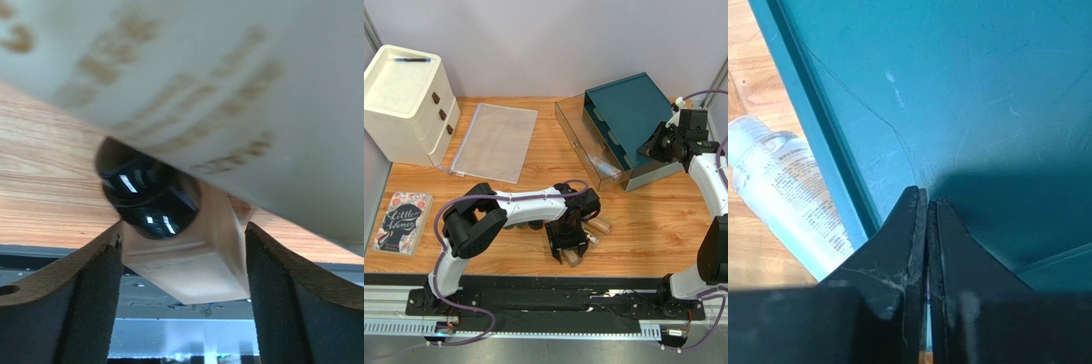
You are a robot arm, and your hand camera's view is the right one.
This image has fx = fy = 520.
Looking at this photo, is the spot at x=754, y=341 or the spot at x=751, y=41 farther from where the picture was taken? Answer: The spot at x=751, y=41
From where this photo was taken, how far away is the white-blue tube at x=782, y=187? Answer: About 24 cm
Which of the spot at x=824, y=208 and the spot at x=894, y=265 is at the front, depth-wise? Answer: The spot at x=894, y=265
